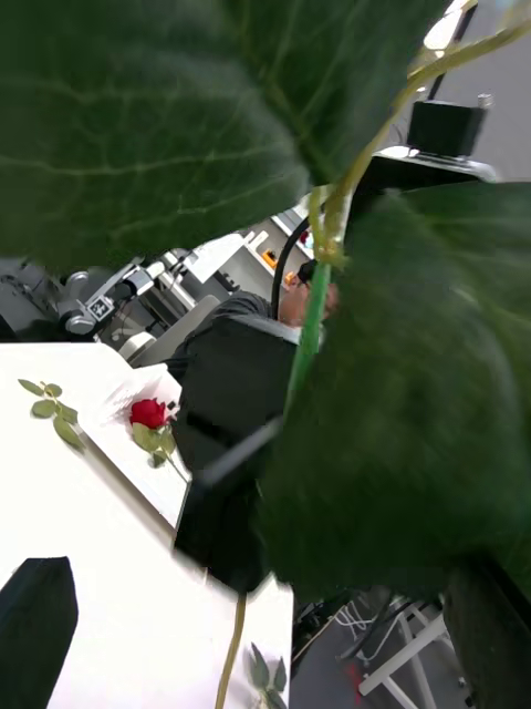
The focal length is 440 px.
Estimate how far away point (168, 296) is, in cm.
355.3
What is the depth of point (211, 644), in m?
0.59
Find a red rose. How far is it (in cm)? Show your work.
Pixel: (148, 412)
Endpoints: (131, 413), (164, 413)
Apparent span = 164 − 131 = 33 px
Actual span ≈ 6.5 cm
Depth = focal length × actual span ÷ apparent span = 440 × 6.5 ÷ 33 = 86.7 cm
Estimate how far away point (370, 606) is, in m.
3.48
